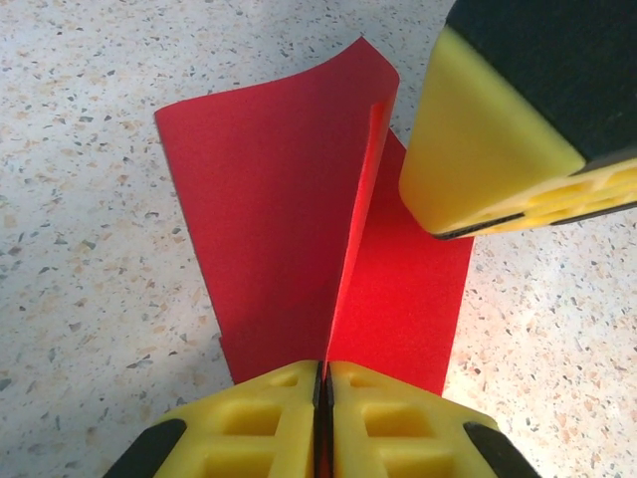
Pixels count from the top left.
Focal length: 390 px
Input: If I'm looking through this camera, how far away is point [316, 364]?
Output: 8.5 centimeters.
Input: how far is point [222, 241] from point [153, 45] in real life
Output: 10.9 centimeters.
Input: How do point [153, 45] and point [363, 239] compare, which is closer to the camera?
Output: Point [363, 239].
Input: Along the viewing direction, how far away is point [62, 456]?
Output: 9.8 centimeters.
